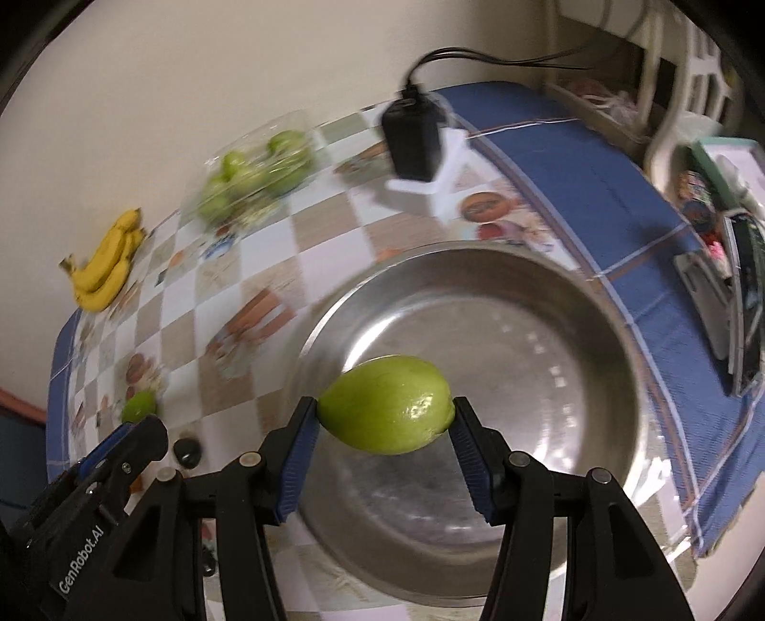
(1) Is the width of the green fruit at pixel <391, 404> greater than 16 mm?
Solution: yep
(2) Is the black adapter farther from the camera or closer to it than the green fruit at pixel <391, 404>?
Solution: farther
(3) To head to the green fruit at pixel <391, 404>, should the blue cloth at pixel <625, 233> move down or up in the image?
Solution: down
(4) In which horizontal direction must the blue cloth at pixel <625, 233> be translated to be centred in the frame?
Solution: left
(5) Which direction, right or left, gets the black adapter over to the blue cloth at pixel <625, 233>?
Solution: right
(6) Keeping the green fruit at pixel <391, 404> where it is, which way must the blue cloth at pixel <625, 233> be moved to reach it, right or left?
Solution: left
(7) Is the blue cloth at pixel <625, 233> at a smaller or larger distance from the camera than the green fruit at pixel <391, 404>? Say closer or farther.
Solution: farther
